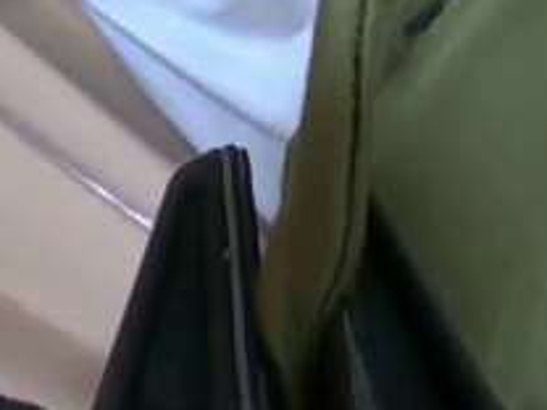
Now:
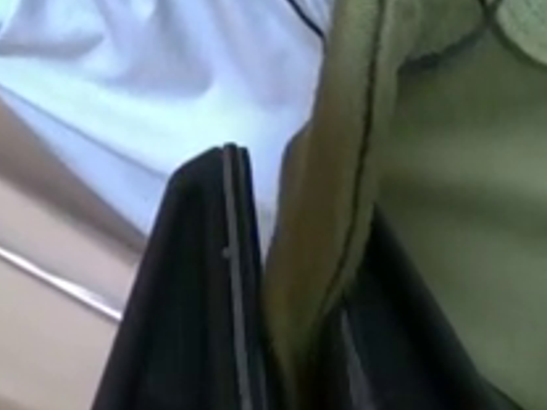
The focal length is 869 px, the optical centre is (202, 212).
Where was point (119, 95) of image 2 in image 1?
[214, 31]
